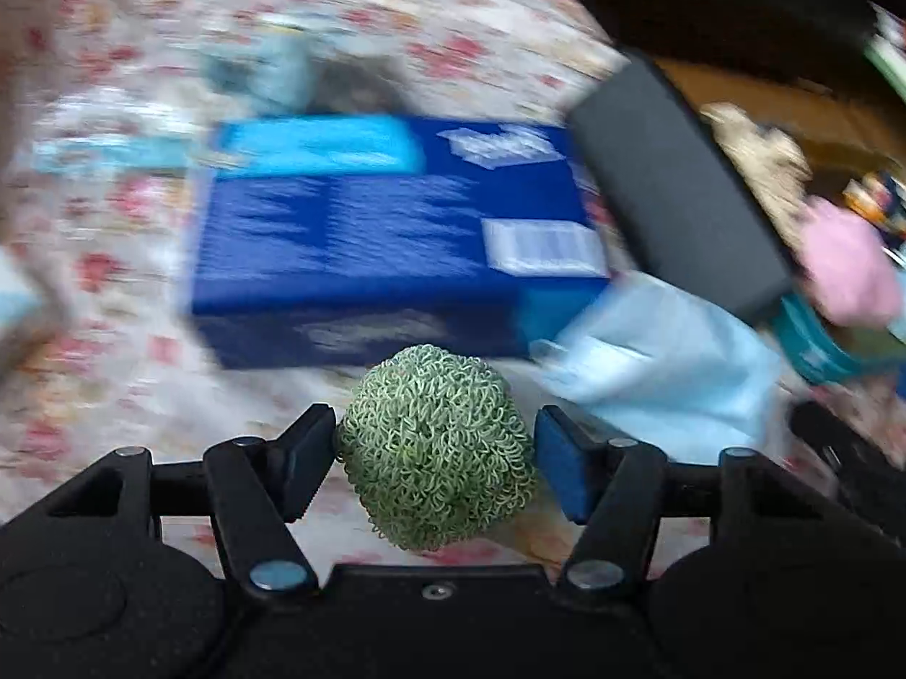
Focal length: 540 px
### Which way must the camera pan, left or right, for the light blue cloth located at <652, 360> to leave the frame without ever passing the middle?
Left.

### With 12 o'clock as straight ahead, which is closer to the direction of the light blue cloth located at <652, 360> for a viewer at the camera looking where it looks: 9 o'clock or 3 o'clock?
3 o'clock.

